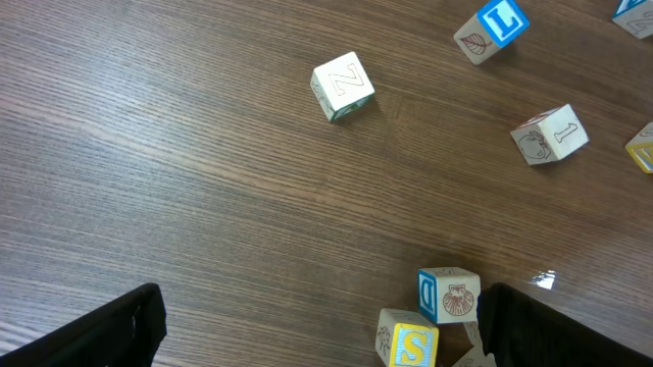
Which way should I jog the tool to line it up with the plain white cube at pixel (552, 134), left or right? The answer is right.
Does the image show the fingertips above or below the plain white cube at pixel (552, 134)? In the image, the fingertips are below the plain white cube at pixel (552, 134).
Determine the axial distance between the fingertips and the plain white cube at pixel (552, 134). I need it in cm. 15.0 cm along the approach axis.
